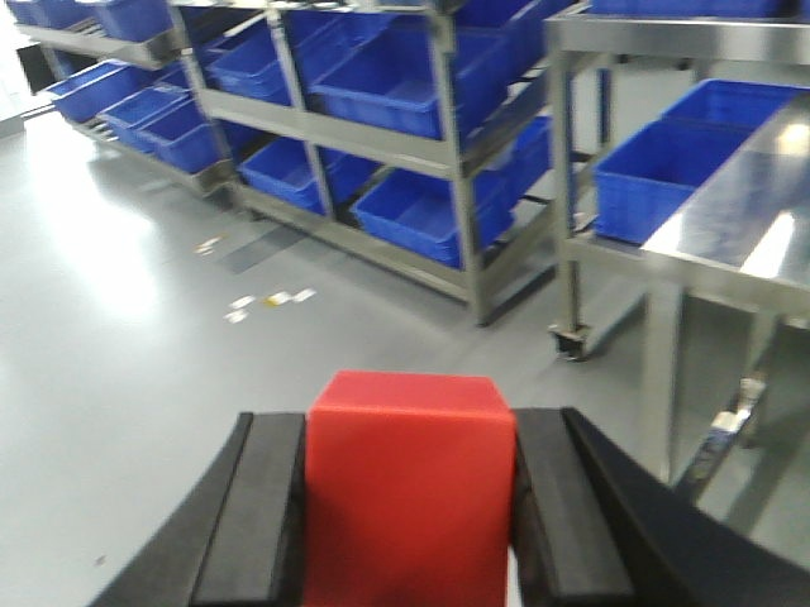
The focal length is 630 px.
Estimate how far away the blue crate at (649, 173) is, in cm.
152.1
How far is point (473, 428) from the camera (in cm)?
9.6
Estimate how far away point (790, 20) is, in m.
0.940
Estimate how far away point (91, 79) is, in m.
3.621
